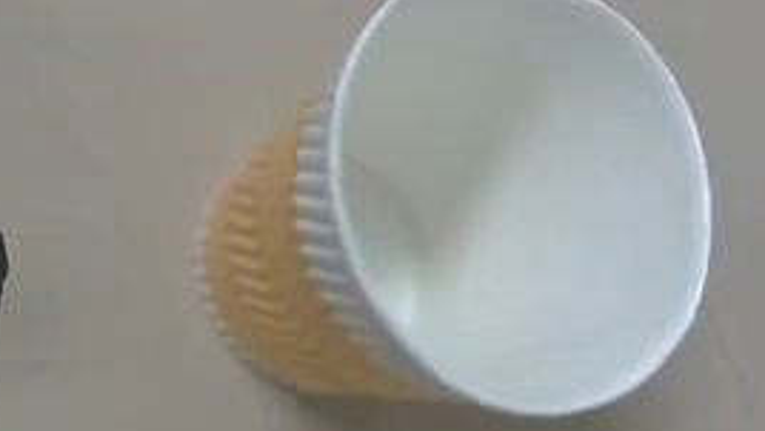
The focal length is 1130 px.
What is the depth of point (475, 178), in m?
0.25
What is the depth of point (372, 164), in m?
0.27
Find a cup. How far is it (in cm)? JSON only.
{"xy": [478, 224], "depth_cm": 25.2}
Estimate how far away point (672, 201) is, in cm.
21.2
